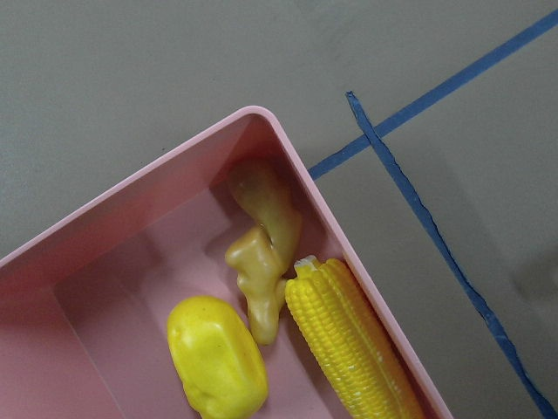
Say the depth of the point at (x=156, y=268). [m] 0.325 m
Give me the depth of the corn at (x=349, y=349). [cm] 26.5 cm
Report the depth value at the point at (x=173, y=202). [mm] 308 mm
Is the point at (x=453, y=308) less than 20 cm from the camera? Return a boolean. false
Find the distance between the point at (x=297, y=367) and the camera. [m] 0.312 m
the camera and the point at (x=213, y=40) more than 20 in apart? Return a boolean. false
